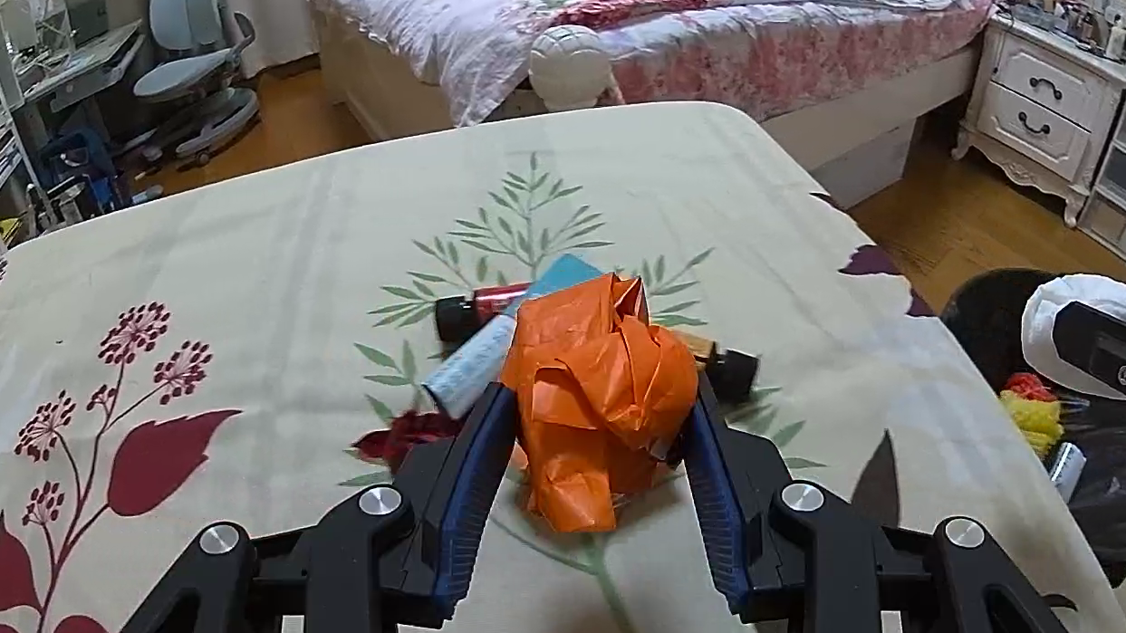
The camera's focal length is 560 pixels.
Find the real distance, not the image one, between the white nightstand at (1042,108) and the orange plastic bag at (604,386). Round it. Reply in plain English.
Looks like 76 in.
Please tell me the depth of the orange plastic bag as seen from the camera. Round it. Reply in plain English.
It's about 4 in away.
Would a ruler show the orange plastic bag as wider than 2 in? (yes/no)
no
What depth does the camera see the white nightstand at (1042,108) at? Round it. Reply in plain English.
It's roughly 51 in from the lens.
